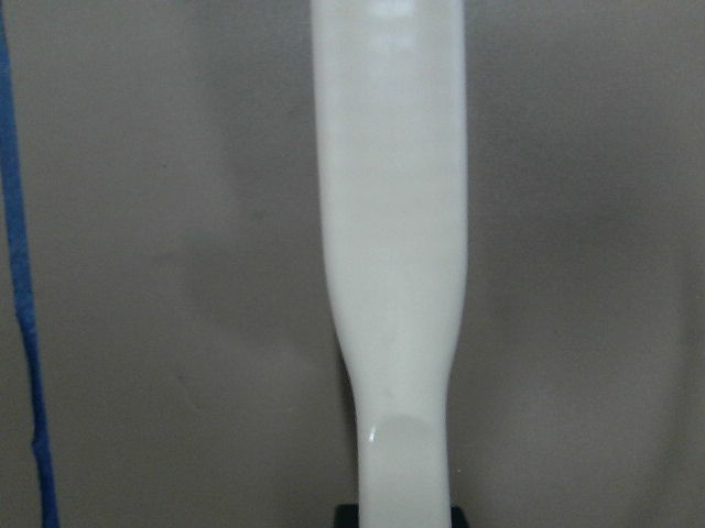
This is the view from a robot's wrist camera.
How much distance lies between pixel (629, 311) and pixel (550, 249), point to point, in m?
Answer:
Just about 0.05 meters.
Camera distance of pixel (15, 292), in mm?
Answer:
That's 245 millimeters.
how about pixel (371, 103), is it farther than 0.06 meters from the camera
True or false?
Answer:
true
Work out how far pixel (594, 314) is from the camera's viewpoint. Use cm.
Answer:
About 23 centimeters.
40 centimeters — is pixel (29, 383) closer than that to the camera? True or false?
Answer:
true
